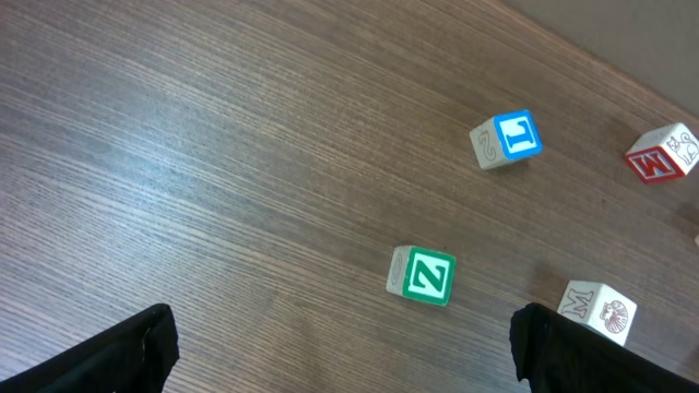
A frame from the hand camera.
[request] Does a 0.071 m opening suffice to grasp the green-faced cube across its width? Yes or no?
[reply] Yes.
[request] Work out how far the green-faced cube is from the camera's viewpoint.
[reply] About 0.208 m.
